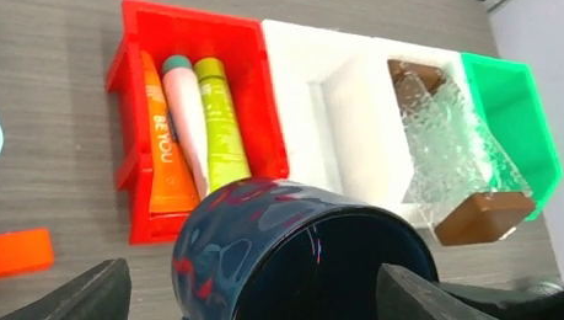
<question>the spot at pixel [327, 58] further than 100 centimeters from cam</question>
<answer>No.</answer>
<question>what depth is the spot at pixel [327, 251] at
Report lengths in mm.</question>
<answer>About 223 millimeters.</answer>
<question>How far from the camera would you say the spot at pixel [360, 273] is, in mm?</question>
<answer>About 215 millimeters.</answer>
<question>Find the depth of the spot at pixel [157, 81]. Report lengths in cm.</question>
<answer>About 45.1 centimeters.</answer>
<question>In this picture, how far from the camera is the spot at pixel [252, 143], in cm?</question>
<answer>About 46.0 centimeters.</answer>
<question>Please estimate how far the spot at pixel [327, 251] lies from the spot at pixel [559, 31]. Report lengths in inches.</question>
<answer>About 26.1 inches.</answer>
